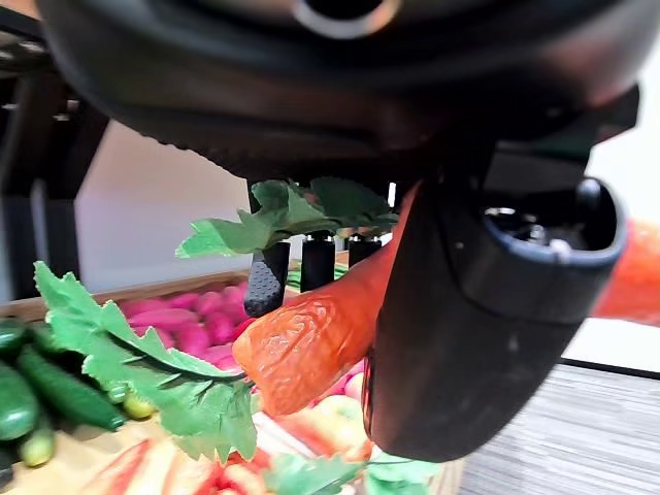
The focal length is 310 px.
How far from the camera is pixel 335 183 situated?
0.101 meters

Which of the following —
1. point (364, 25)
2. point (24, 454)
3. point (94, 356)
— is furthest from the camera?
point (24, 454)

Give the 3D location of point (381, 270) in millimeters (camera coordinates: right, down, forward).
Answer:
(10, 3, 86)

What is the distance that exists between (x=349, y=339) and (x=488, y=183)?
0.166 feet

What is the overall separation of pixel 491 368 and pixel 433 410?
1.8 centimetres

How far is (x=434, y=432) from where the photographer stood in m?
0.076

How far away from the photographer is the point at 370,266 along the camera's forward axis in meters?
0.088

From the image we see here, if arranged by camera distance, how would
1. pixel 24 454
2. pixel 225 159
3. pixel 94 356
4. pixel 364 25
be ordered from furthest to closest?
pixel 24 454, pixel 94 356, pixel 225 159, pixel 364 25

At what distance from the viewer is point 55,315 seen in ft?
0.336

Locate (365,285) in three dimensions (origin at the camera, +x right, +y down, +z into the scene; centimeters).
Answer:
(0.6, 0.7, 8.6)

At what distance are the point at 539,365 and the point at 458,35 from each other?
6.0 cm

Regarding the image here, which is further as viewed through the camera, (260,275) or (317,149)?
(260,275)

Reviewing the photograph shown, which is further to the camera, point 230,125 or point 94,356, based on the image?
point 94,356

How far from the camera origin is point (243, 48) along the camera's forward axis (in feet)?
0.148

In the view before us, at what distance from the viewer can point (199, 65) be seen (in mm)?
47

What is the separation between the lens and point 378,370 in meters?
0.079

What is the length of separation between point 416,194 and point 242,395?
97mm

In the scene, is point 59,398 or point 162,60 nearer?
point 162,60

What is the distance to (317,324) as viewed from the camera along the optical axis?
0.084 metres

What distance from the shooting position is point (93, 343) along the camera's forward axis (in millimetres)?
105

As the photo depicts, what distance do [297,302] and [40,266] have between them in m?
0.091

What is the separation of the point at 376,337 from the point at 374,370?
1.0 cm

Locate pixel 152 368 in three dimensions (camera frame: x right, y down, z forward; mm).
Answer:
(-68, 38, 112)
